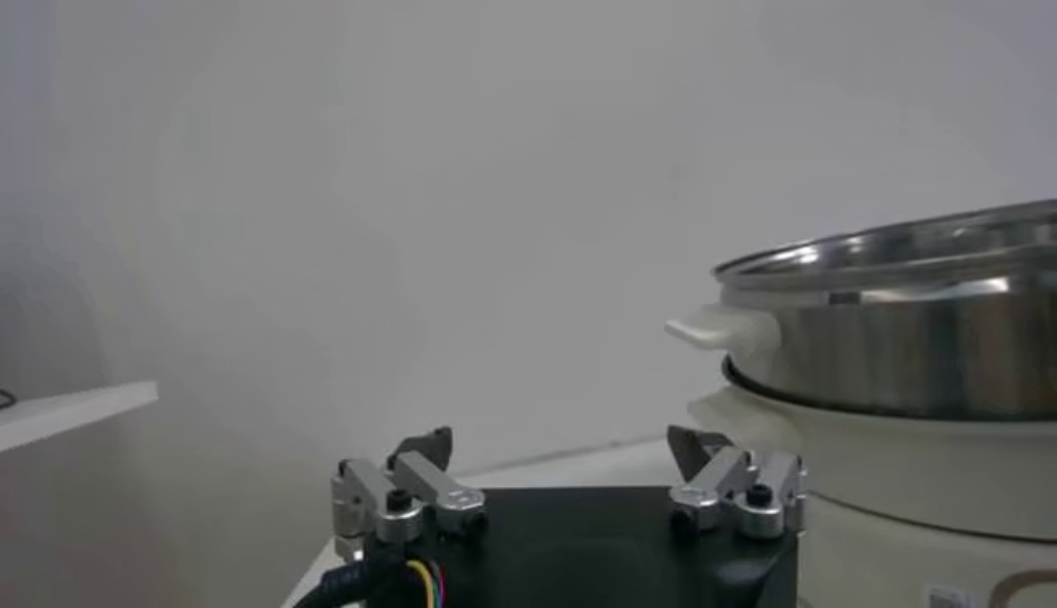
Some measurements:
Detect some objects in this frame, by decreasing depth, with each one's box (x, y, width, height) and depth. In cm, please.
- white shelf: [0, 382, 157, 71]; 39.6 cm
- white electric cooker: [667, 202, 390, 406]; 24.9 cm
- stainless steel steamer pot: [667, 200, 390, 220]; 23.3 cm

